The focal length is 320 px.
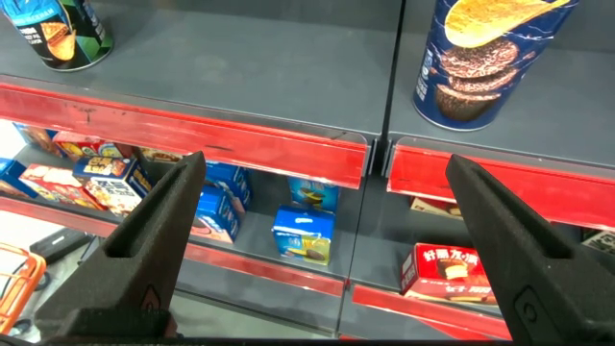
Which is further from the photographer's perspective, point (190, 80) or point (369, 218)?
point (369, 218)

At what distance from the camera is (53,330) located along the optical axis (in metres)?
0.061

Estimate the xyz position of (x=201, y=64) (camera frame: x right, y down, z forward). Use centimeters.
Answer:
(-10.3, -10.7, 30.8)

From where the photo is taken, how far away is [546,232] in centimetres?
8.3

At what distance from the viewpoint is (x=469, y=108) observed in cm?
23.5

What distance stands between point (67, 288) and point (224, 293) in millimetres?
1177

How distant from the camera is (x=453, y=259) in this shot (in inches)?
19.30

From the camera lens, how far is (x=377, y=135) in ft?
0.857

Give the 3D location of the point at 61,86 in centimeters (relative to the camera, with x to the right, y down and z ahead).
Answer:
(-22.9, -8.2, 29.4)

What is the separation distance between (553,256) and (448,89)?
0.180 m

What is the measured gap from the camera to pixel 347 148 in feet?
0.853

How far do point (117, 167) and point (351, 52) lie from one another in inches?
18.16

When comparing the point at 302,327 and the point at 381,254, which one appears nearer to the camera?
the point at 381,254

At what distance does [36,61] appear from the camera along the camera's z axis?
1.015ft

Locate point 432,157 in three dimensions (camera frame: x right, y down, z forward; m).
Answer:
(0.097, -0.013, 0.244)

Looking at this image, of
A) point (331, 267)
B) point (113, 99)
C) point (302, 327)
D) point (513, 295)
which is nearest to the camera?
point (513, 295)

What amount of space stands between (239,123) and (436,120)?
0.165 m

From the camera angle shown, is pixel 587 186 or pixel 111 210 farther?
pixel 111 210

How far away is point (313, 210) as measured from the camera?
0.534m

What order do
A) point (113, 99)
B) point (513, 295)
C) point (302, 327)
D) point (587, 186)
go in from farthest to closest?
point (302, 327), point (113, 99), point (587, 186), point (513, 295)

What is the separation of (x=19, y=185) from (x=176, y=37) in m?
0.615

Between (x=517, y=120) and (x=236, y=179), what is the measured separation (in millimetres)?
448

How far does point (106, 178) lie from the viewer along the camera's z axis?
1.800ft
